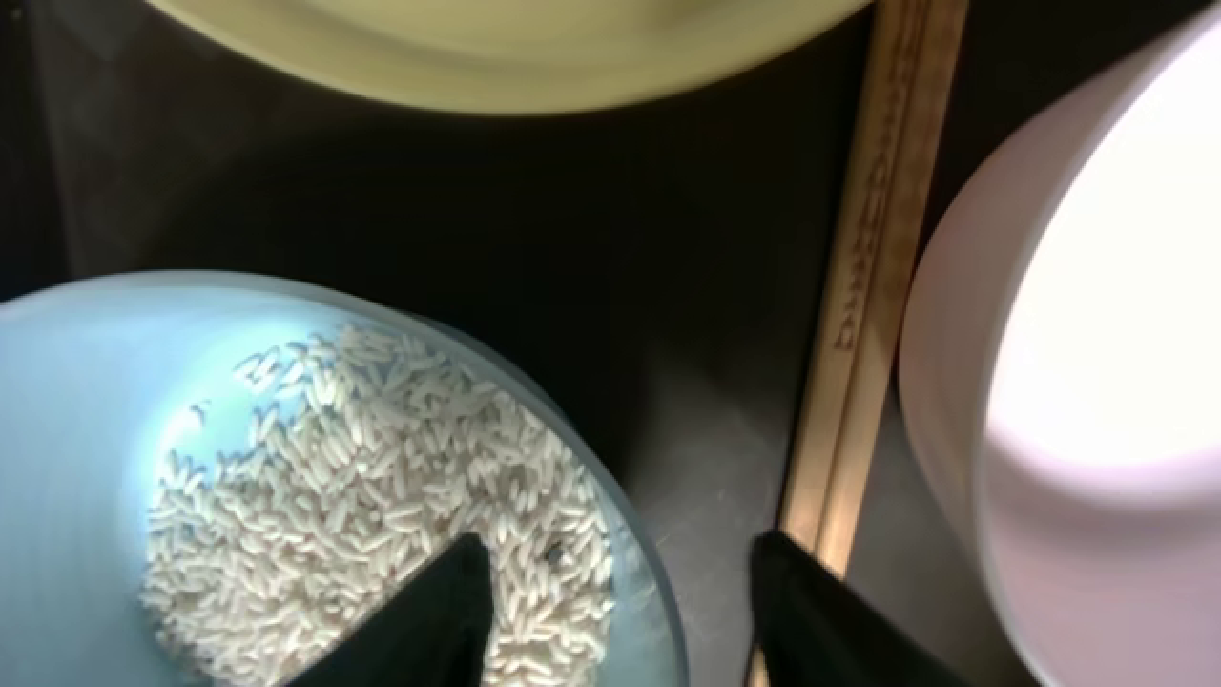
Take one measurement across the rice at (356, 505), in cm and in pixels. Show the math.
Physical size: about 8.4 cm
Opposite edges: (151, 507), (597, 504)
Size in the image = sqrt((597 - 151)^2 + (507 - 504)^2) = 446 px
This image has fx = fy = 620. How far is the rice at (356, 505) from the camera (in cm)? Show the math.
Distance from the camera = focal length * physical size / size in the image = 620 * 8.4 / 446 = 11.7 cm
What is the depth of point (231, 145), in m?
0.113
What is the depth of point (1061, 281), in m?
0.116
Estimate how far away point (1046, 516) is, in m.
0.125
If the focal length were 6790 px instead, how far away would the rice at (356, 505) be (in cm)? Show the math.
Distance from the camera = focal length * physical size / size in the image = 6790 * 8.4 / 446 = 127.9 cm
